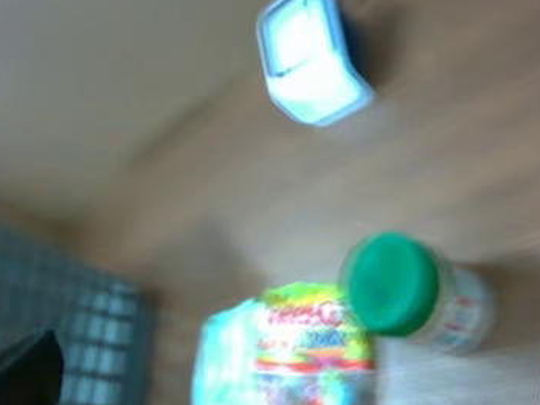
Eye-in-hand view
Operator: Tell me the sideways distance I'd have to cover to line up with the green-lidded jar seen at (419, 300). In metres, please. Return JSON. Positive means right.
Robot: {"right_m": 0.068}
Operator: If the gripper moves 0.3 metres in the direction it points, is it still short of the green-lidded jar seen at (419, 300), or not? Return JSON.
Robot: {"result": false}
